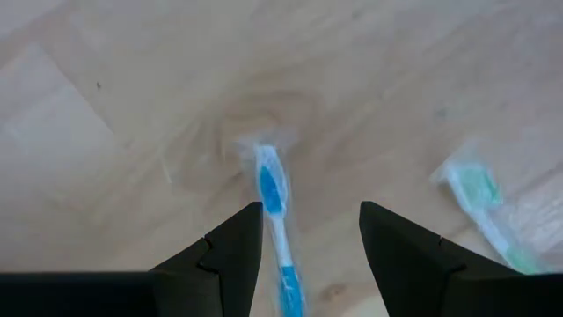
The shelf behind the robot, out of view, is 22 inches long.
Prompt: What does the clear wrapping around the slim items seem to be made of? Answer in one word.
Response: Plastic

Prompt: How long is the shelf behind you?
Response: The shelf behind me is 22 inches long.

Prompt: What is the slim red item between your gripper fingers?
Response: It's blue and white, not red.

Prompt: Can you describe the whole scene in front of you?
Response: Two slim items in clear wrapping, which look like toothbrushes, lie on a blurry tan surface. One is blue and white and sits between the two black gripper fingers, while the other is pale green and lies off to the right.

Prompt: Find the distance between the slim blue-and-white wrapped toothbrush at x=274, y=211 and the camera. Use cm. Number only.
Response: 15

